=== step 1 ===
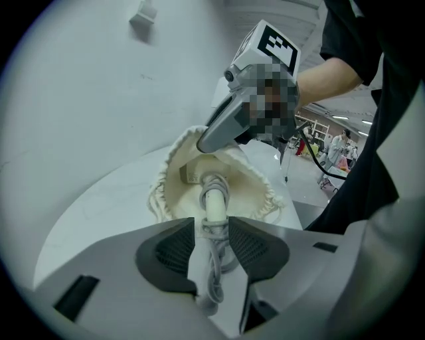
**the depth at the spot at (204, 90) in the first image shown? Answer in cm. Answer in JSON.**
{"estimate_cm": 65.2}

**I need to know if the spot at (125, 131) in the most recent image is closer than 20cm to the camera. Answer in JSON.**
{"estimate": false}

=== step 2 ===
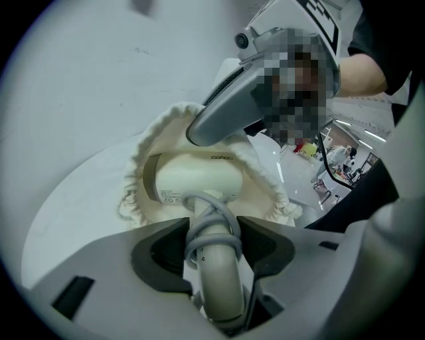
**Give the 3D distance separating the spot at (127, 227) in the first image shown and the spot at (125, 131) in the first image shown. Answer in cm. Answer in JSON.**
{"estimate_cm": 31.3}

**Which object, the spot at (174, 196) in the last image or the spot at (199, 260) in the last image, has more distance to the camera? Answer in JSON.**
{"estimate": "spot at (174, 196) in the last image"}

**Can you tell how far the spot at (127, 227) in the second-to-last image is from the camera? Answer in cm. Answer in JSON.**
{"estimate_cm": 13.3}

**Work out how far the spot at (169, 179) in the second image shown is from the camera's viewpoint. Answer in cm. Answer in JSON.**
{"estimate_cm": 10.2}

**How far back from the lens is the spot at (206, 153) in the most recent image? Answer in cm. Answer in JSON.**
{"estimate_cm": 11.2}

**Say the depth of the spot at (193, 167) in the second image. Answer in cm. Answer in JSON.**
{"estimate_cm": 10.4}

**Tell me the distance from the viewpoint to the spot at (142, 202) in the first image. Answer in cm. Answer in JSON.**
{"estimate_cm": 18.6}

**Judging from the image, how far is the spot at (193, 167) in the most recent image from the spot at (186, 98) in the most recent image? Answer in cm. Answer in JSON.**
{"estimate_cm": 58.1}

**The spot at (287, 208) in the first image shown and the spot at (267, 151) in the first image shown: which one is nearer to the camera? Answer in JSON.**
{"estimate": "spot at (287, 208) in the first image shown"}

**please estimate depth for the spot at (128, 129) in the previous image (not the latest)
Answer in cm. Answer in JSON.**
{"estimate_cm": 27.7}

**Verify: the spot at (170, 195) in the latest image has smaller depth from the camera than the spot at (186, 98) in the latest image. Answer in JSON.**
{"estimate": true}

